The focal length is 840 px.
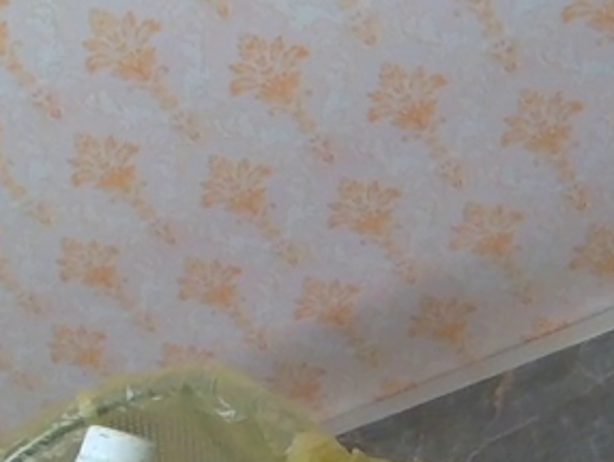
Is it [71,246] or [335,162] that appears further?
[71,246]

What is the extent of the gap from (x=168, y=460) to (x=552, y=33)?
355 millimetres

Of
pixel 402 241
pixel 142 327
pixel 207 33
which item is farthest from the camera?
pixel 142 327

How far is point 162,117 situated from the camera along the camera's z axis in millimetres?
597

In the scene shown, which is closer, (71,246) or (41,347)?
(71,246)

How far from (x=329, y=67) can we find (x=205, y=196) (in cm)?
14.0

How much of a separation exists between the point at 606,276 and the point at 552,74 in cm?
17.7

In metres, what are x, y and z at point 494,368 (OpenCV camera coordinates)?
(0.152, 0.111, 0.662)

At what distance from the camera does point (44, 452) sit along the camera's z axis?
0.376 metres

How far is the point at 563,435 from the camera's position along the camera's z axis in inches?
22.19

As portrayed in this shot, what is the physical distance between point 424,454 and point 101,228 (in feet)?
0.984

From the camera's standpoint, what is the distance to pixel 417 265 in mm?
648

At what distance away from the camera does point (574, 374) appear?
599mm

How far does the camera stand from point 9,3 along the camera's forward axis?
0.561 m

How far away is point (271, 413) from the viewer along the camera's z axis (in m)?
0.287

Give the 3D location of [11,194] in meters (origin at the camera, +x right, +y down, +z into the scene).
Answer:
(-0.216, -0.026, 0.647)

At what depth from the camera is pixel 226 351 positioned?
0.719 metres

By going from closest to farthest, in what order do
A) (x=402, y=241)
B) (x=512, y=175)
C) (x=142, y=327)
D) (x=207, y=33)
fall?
1. (x=207, y=33)
2. (x=512, y=175)
3. (x=402, y=241)
4. (x=142, y=327)

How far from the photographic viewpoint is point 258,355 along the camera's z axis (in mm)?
718

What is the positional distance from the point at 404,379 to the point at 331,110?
0.847 feet

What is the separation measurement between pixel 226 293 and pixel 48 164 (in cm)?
16.4

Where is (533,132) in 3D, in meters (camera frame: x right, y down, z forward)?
(0.157, -0.068, 0.574)

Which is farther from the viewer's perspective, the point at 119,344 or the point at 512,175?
the point at 119,344
